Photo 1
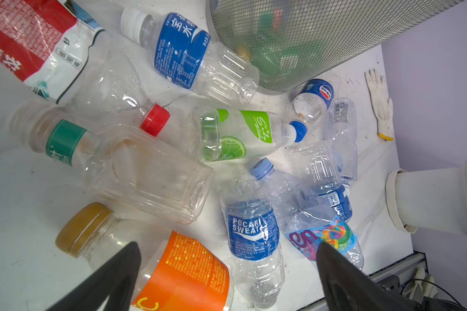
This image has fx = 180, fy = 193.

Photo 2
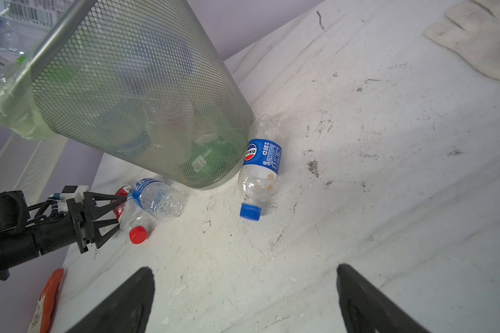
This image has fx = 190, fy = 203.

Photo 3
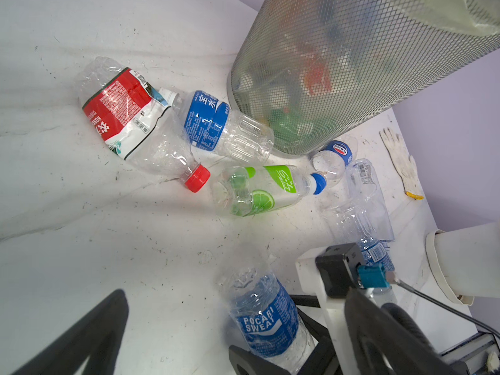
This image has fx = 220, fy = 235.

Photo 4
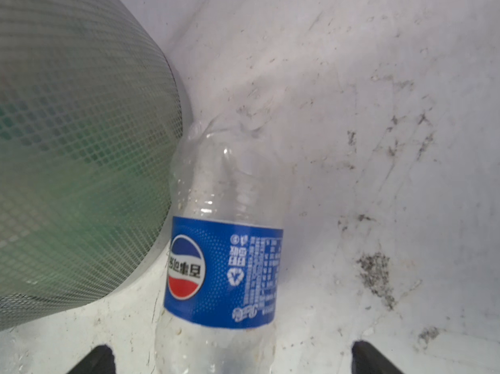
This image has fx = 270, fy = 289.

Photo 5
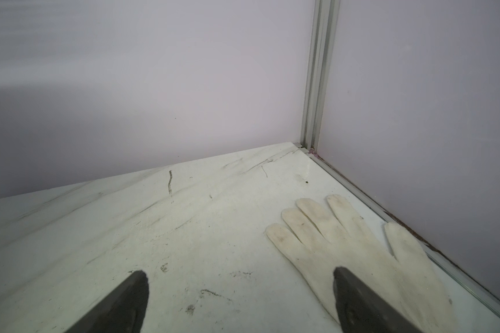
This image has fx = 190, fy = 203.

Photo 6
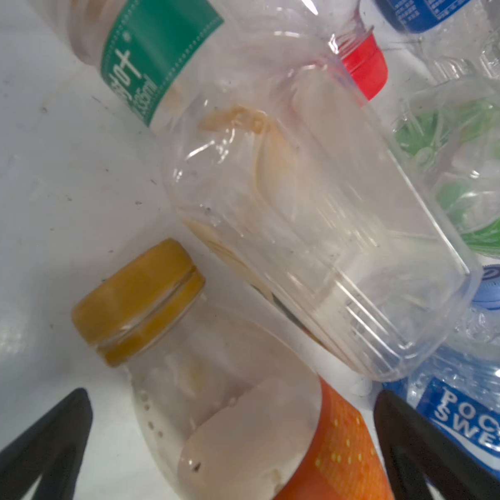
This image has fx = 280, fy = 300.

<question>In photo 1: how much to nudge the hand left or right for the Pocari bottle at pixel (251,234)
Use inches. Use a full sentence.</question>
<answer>The side offset from the fingertips to the Pocari bottle at pixel (251,234) works out to 1.0 inches to the right.</answer>
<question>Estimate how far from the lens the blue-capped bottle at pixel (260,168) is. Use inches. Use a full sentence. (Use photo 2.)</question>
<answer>The blue-capped bottle at pixel (260,168) sits 11.1 inches from the camera.</answer>
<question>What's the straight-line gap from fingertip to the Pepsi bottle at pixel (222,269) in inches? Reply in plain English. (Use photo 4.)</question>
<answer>Distance from the fingertips to the Pepsi bottle at pixel (222,269): 1.2 inches.</answer>
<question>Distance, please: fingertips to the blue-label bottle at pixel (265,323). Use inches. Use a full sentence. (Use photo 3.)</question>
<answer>The blue-label bottle at pixel (265,323) lies roughly 5.8 inches from the fingertips.</answer>
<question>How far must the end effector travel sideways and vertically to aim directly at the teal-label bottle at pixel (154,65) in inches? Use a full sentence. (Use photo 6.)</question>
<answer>Depth aside, aligning with the teal-label bottle at pixel (154,65) needs a move of 0.8 inches to the left and 3.7 inches up.</answer>
